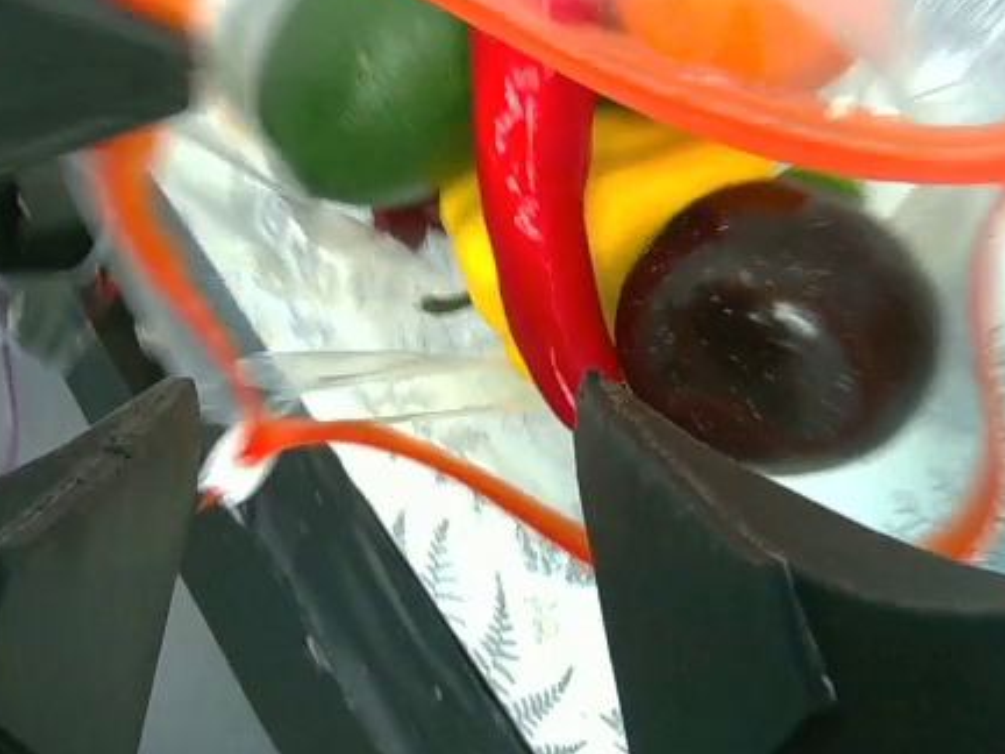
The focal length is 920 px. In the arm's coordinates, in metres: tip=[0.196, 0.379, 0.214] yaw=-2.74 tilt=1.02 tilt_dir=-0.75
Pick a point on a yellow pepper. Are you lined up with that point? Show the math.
Yellow pepper: at (650, 168)
Spot straight below the gripper: (546, 373)
Gap right in the image ≈ 0.018 m
Gap up in the image ≈ 0.047 m
Image right, in the arm's axes = (cos(yaw), sin(yaw)) = (cos(-2.74), sin(-2.74)) = (-0.920, -0.391)
Image up, in the arm's axes = (-sin(yaw), cos(yaw)) = (0.391, -0.920)
Move = gap right × image right + gap up × image up = 0.018 × (-0.920, -0.391) + 0.047 × (0.391, -0.920) = (0.002, -0.050) m
Target = tip + move = (0.196, 0.379) + (0.002, -0.050) = (0.198, 0.329) m
Distance to move = √(0.002² + (-0.050)²) = 0.050 m
Lined up (within 0.02 m)? 0.050 ≥ 0.02, so no
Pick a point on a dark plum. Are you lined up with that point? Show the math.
Dark plum: at (778, 319)
Spot straight below the gripper: (546, 373)
Gap right in the image ≈ 0.050 m
Gap up in the image ≈ 0.013 m
Image right, in the arm's axes = (cos(yaw), sin(yaw)) = (cos(-2.74), sin(-2.74)) = (-0.920, -0.391)
Image up, in the arm's axes = (-sin(yaw), cos(yaw)) = (0.391, -0.920)
Move = gap right × image right + gap up × image up = 0.050 × (-0.920, -0.391) + 0.013 × (0.391, -0.920) = (-0.041, -0.032) m
Target = tip + move = (0.196, 0.379) + (-0.041, -0.032) = (0.155, 0.347) m
Distance to move = √((-0.041)² + (-0.032)²) = 0.052 m
Lined up (within 0.02 m)? 0.052 ≥ 0.02, so no
